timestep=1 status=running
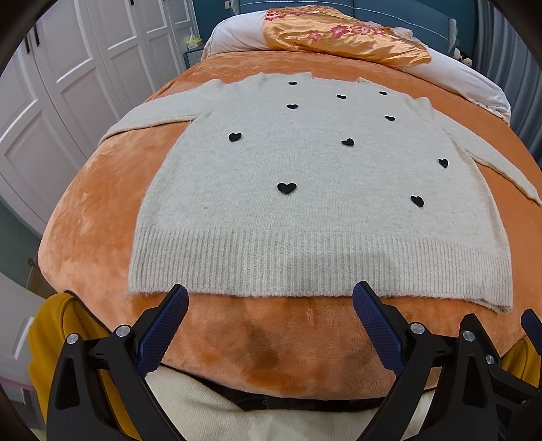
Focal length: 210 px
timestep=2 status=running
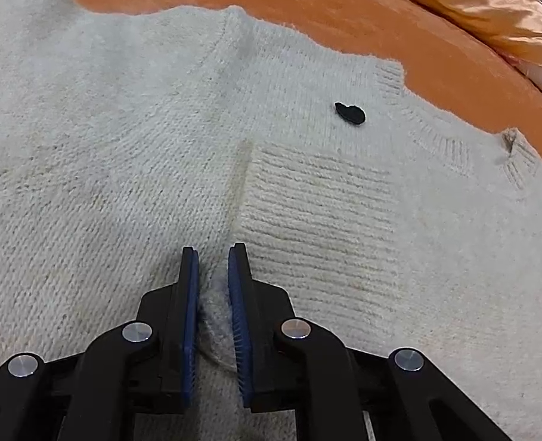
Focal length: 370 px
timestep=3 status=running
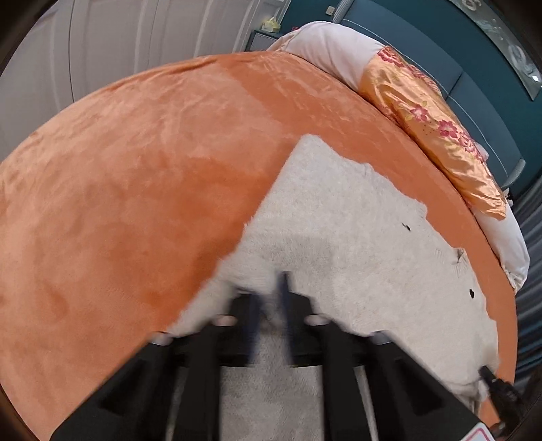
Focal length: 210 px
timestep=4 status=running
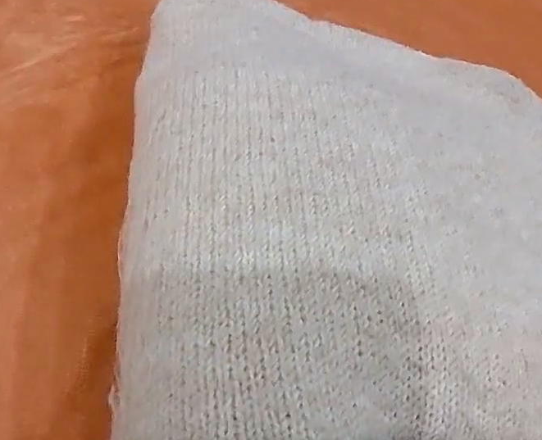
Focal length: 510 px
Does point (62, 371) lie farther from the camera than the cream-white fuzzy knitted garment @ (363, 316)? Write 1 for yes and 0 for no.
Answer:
1
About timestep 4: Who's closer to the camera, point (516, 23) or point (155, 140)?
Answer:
point (155, 140)
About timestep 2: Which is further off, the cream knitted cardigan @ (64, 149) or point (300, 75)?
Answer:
point (300, 75)
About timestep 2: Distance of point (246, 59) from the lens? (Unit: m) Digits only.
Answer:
0.180
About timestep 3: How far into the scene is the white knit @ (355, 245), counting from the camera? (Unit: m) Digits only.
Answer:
0.167
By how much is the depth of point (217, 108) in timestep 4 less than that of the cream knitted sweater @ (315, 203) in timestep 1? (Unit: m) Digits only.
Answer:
0.051
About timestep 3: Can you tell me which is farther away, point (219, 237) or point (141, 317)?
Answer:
point (219, 237)
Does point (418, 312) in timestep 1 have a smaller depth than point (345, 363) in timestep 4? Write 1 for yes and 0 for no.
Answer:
0
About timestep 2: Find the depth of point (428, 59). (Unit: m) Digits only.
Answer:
0.344
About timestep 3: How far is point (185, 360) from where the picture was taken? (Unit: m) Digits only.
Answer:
0.066
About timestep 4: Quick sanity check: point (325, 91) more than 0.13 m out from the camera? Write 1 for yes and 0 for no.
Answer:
1
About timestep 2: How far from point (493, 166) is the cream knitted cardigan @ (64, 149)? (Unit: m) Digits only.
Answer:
0.261
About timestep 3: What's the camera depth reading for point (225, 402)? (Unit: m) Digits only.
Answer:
0.087
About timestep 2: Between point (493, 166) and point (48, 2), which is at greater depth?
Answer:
point (493, 166)
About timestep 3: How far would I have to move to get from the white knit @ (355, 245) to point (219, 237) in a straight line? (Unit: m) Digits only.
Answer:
0.111
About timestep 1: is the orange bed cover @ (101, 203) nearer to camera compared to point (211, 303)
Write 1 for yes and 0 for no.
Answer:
0
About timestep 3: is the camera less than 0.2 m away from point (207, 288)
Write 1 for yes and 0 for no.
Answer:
1
